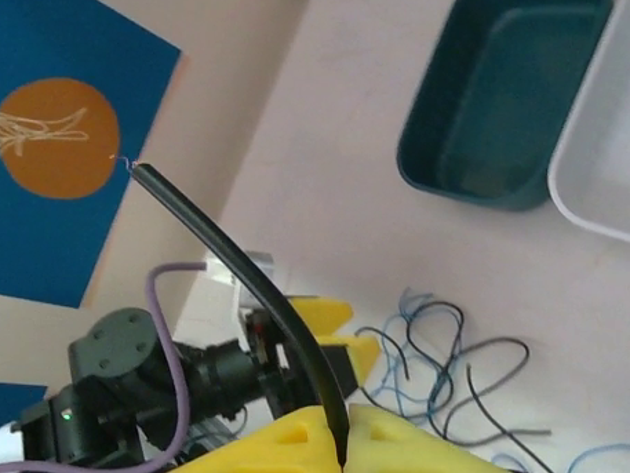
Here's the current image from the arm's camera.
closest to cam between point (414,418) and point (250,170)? Point (414,418)
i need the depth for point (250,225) 79.3 cm
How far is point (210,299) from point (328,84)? 35.5 cm
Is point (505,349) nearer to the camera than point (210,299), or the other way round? Point (505,349)
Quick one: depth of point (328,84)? 76.1 cm
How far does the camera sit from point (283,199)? 76.1 cm
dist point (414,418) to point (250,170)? 45.6 cm
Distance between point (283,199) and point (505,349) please 38.2 cm
